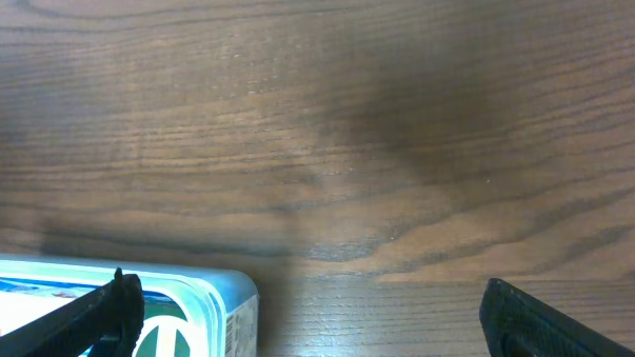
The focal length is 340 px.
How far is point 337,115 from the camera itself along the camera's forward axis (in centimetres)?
23.9

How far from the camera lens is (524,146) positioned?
0.218 meters

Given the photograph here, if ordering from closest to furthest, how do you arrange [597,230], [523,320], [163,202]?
1. [523,320]
2. [597,230]
3. [163,202]

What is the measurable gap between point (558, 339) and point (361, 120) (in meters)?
0.184

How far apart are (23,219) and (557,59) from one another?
0.406 metres

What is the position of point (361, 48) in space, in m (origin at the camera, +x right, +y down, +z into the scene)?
(0.031, -0.092, 0.244)

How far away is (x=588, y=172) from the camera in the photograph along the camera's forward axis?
21.1 cm

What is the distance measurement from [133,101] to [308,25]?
148 millimetres

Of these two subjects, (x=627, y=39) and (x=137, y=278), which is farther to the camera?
(x=627, y=39)

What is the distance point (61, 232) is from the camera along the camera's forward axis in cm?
25.7

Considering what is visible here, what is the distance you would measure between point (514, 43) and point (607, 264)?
148 mm

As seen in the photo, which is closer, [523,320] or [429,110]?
[523,320]

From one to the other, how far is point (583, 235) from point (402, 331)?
0.404 feet

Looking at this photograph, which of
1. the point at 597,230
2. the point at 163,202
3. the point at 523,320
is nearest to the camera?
the point at 523,320

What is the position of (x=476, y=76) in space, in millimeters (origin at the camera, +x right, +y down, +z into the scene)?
(106, -68, 229)

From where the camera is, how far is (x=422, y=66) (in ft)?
0.772

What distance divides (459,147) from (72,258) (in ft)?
0.954

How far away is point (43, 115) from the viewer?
0.904 feet

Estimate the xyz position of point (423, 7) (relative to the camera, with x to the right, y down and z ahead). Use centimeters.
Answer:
(7.5, -12.1, 24.1)

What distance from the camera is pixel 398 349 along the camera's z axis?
0.694 feet

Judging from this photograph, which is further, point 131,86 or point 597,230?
point 131,86

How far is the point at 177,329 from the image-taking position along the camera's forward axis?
172mm

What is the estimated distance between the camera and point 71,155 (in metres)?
0.266
